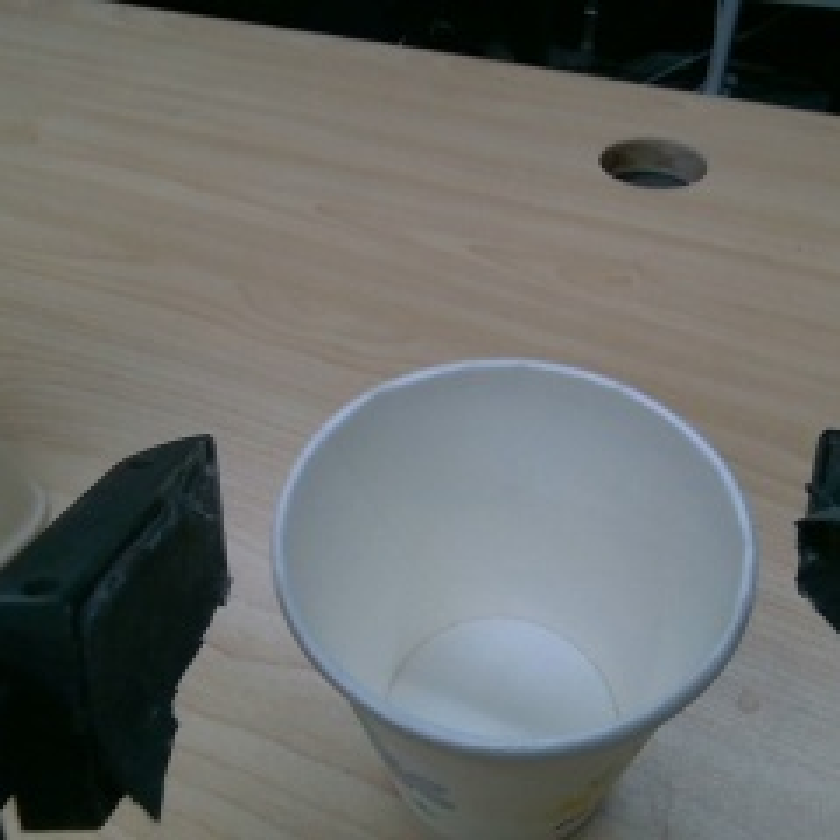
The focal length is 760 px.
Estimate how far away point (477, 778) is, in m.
0.104
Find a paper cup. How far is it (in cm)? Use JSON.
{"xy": [516, 547], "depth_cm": 16.7}
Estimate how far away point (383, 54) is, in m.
0.454
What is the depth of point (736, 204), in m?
0.326
